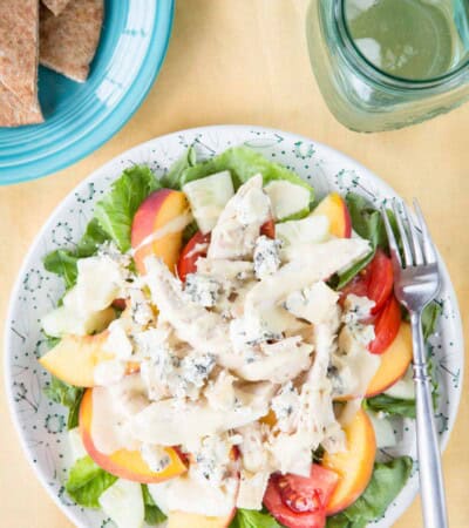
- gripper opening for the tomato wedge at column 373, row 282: 2.5 cm
